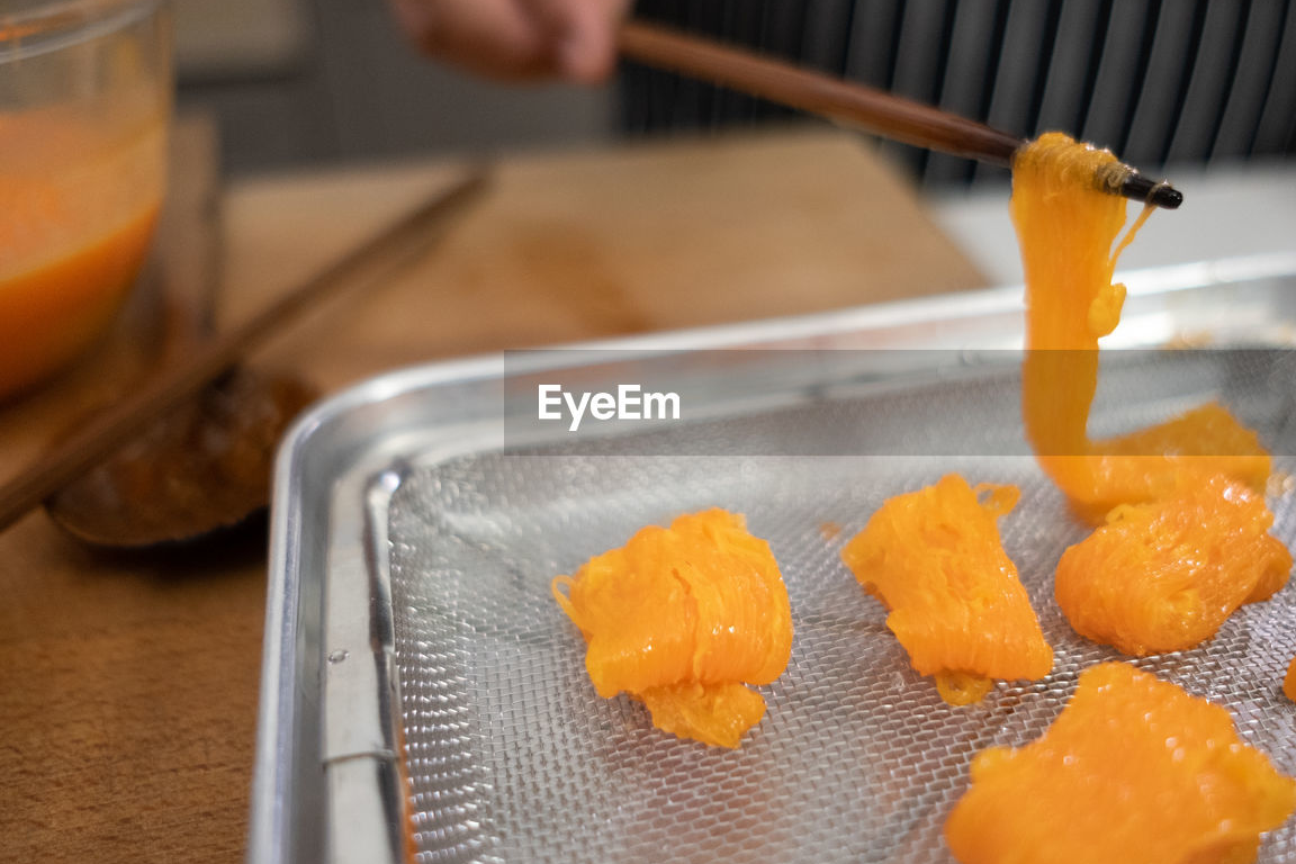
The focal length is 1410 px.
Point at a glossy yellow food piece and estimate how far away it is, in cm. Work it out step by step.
Location: (1076, 332)
Edges: (1029, 144), (1151, 498)
Apparent size = sqrt((1151 - 1029)^2 + (498 - 144)^2) = 374 px
Physical size: about 9.2 cm
Depth = focal length * physical size / apparent size = 1410 * 9.2 / 374 = 34.7 cm
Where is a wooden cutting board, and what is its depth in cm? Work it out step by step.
Location: (591, 249)
Edges: (227, 277), (925, 219)
Apparent size = sqrt((925 - 227)^2 + (277 - 219)^2) = 700 px
Physical size: about 25.8 cm
Depth = focal length * physical size / apparent size = 1410 * 25.8 / 700 = 52.0 cm
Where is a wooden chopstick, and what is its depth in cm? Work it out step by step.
Location: (848, 105)
Edges: (620, 35), (1181, 199)
Apparent size = sqrt((1181 - 620)^2 + (199 - 35)^2) = 584 px
Physical size: about 15.6 cm
Depth = focal length * physical size / apparent size = 1410 * 15.6 / 584 = 37.7 cm
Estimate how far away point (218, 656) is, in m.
0.346
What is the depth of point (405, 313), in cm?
48.3
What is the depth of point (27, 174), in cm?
38.4
